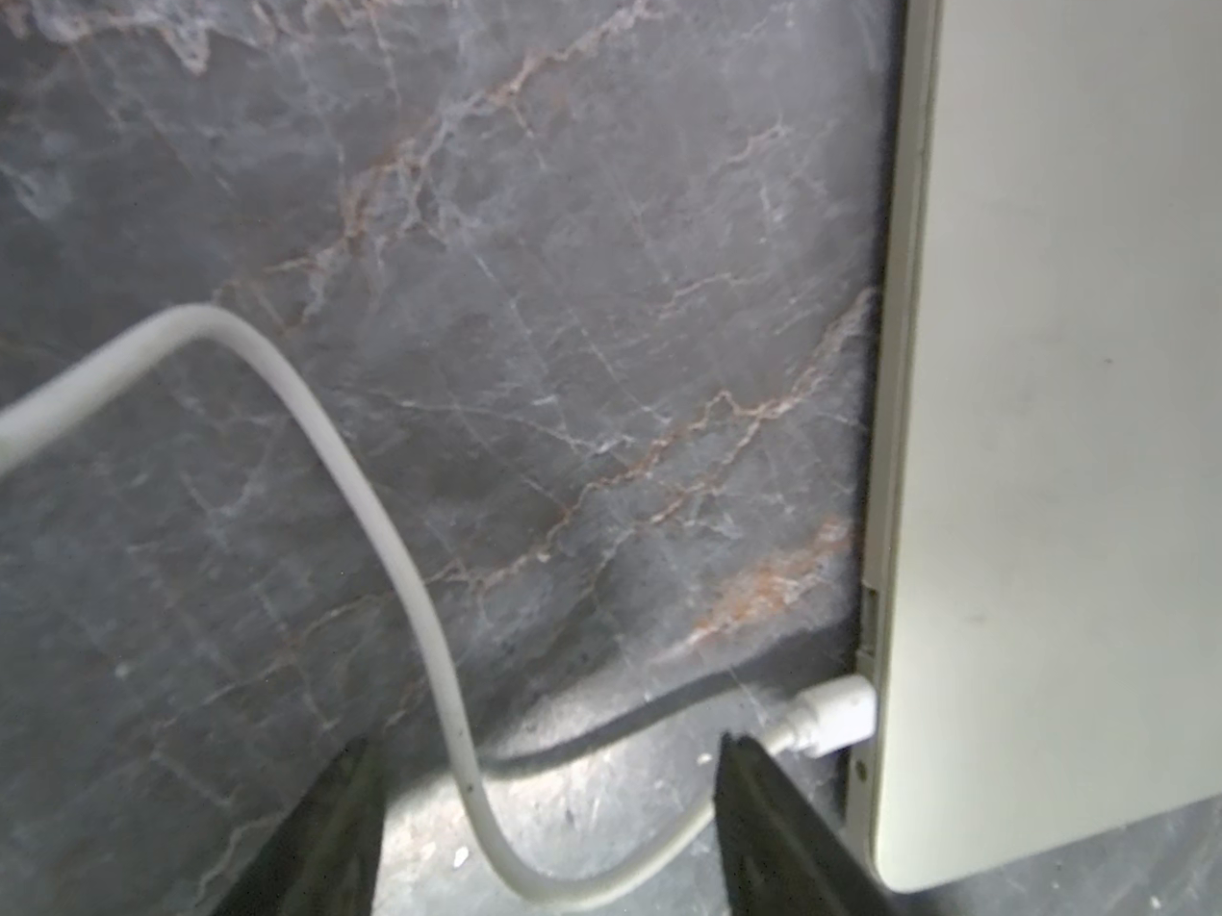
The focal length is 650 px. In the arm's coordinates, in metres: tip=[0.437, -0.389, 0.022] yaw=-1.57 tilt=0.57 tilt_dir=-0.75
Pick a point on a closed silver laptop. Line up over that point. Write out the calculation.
Closed silver laptop: pixel (1180, 315)
Where the gripper would land: (517, 725)
Offset right in the picture ≈ 0.154 m
Offset up in the picture ≈ 0.065 m
Picture right, in the arm's axes = (cos(yaw), sin(yaw)) = (cos(-1.57), sin(-1.57)) = (0.001, -1.000)
Picture up, in the arm's axes = (-sin(yaw), cos(yaw)) = (1.000, 0.001)
Move = offset right · picture right + offset up · picture up = 0.154 · (0.001, -1.000) + 0.065 · (1.000, 0.001) = (0.065, -0.154) m
New position = tip + move = (0.437, -0.389) + (0.065, -0.154) = (0.502, -0.543) m
Length of the move = √(0.065² + (-0.154)²) = 0.167 m
Already lined up (within 0.02 m)? 0.167 ≥ 0.02, so no
